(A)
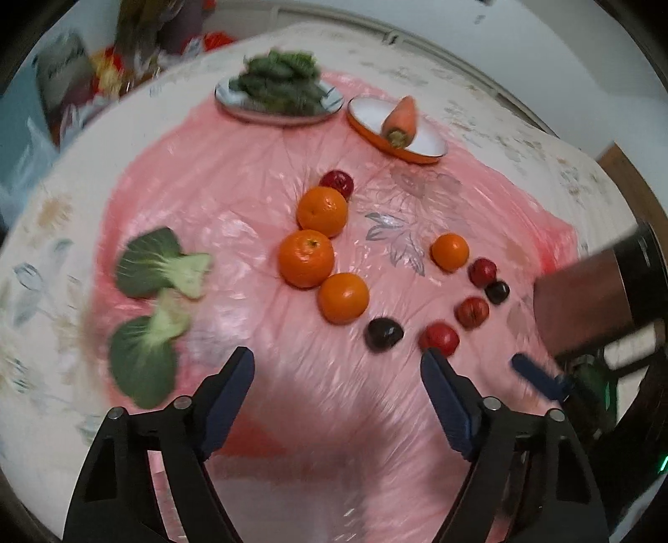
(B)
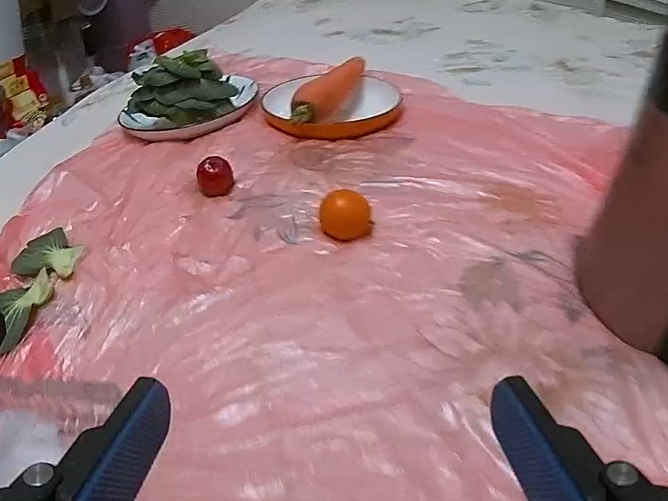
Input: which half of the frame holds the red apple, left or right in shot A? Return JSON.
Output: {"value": "right"}
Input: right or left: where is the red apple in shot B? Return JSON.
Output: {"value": "left"}
